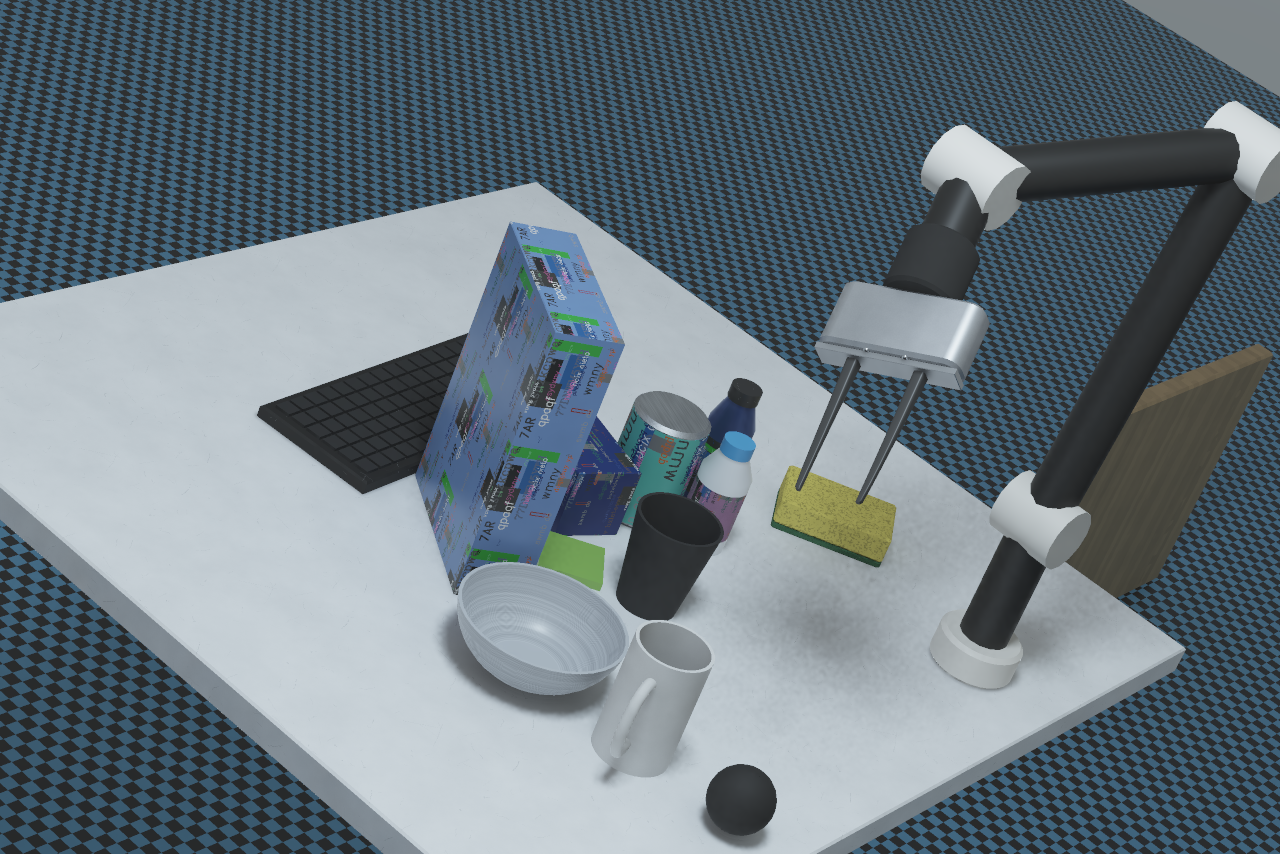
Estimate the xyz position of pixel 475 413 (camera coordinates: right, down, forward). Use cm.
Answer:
(-14.0, -1.2, 265.8)

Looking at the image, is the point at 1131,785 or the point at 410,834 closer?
the point at 410,834

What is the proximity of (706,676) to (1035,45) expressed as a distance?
4653mm

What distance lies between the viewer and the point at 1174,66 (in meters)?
7.143

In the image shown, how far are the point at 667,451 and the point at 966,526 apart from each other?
406 mm

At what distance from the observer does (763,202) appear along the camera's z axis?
5728 millimetres

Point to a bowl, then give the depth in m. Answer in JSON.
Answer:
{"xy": [539, 628], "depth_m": 2.623}

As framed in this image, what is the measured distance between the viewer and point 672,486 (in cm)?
281.2

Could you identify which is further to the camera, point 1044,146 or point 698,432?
point 698,432

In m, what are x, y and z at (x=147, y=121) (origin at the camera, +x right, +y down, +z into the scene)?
(-0.813, -0.504, 5.151)

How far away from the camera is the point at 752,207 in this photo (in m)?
5.693

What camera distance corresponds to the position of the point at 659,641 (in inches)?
99.26

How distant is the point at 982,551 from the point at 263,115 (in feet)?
8.451

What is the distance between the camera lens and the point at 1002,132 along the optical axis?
6431 millimetres

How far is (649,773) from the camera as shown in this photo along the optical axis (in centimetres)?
251.3

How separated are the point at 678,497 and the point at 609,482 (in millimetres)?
75

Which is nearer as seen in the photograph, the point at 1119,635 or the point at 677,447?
the point at 677,447

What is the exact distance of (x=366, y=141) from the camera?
537.1 cm

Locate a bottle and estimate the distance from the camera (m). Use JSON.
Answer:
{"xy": [725, 480], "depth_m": 2.798}
